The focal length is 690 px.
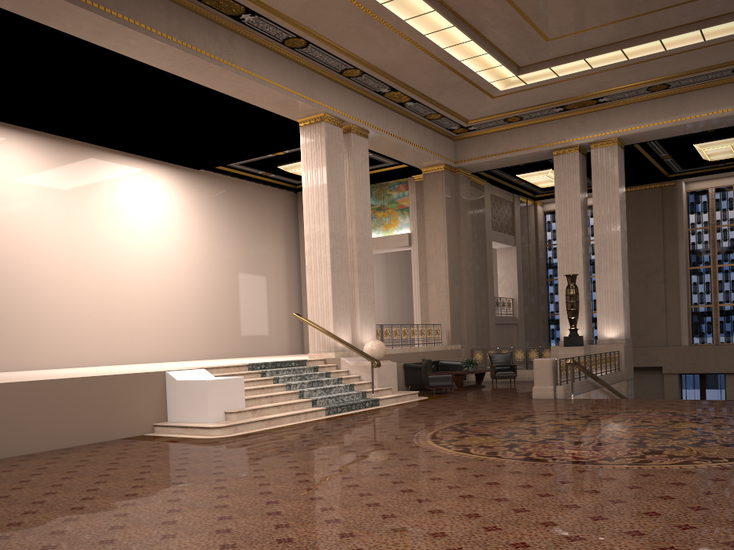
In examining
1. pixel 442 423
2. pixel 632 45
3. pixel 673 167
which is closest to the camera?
pixel 442 423

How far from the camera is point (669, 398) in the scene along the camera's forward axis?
23.3 m

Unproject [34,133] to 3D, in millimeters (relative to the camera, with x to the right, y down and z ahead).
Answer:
(-7444, -3139, 16120)

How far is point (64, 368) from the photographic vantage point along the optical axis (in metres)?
16.0

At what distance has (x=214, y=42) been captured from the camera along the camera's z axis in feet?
42.5

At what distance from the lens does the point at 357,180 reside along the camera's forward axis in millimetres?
16666

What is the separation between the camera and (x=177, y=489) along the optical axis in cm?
634

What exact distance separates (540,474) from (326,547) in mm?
2718

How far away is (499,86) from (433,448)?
1153 centimetres

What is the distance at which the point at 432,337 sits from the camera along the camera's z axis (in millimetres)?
19534

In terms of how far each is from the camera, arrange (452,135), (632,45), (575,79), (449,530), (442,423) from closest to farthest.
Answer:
1. (449,530)
2. (442,423)
3. (632,45)
4. (575,79)
5. (452,135)

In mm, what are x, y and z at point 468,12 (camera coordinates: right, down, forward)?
(1935, -4924, 13718)

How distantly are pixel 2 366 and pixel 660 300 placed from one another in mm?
20138

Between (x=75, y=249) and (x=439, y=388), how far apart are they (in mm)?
9135

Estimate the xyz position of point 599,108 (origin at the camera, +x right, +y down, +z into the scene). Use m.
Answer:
(6.11, -4.33, 18.70)

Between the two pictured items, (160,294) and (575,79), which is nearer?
(575,79)

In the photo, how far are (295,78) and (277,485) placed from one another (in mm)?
10463

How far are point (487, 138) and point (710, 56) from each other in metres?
6.24

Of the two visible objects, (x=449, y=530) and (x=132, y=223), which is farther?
(x=132, y=223)

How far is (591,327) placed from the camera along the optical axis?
62.7 feet

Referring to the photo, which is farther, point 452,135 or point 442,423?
point 452,135

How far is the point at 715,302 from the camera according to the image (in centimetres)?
2352

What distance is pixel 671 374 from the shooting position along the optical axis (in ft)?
76.3
